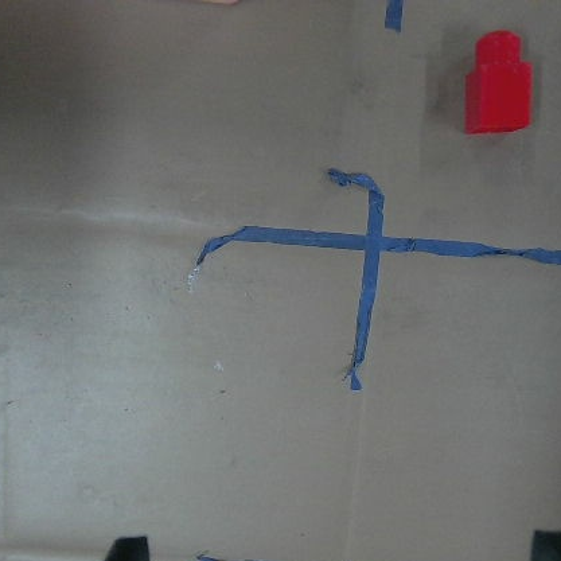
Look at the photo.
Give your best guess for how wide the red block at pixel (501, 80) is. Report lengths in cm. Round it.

Best guess: 4 centimetres.

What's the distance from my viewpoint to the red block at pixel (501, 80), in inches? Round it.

Around 15 inches.

